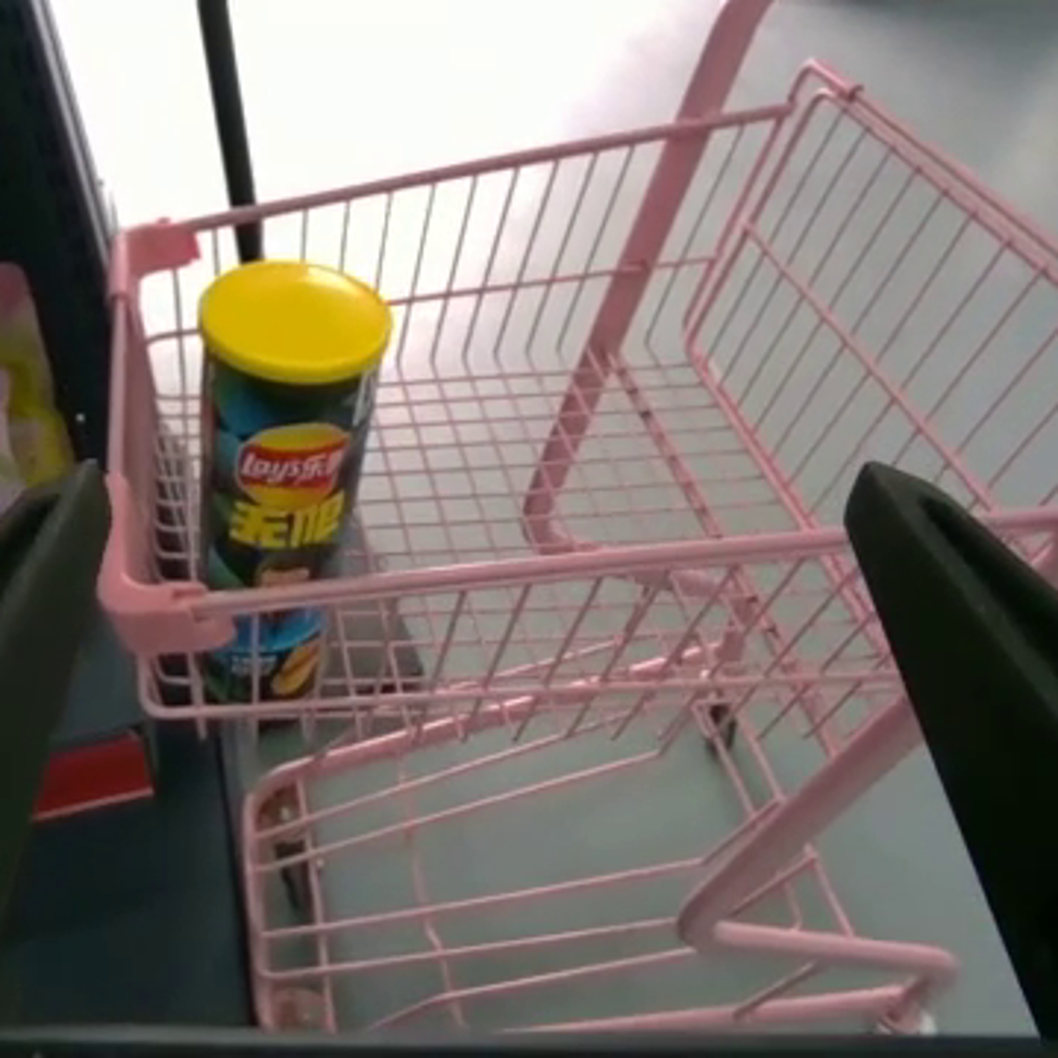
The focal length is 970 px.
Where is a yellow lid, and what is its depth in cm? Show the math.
Pixel: (295, 321)
Opposite edges: (201, 323), (389, 323)
Size in the image = 389 - 201 = 188 px
Actual size ≈ 6.4 cm
Distance from the camera = focal length · actual size / size in the image = 970 · 6.4 / 188 = 33.0 cm
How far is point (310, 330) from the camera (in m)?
0.324
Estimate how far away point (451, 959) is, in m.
0.929
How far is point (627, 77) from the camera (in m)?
2.430
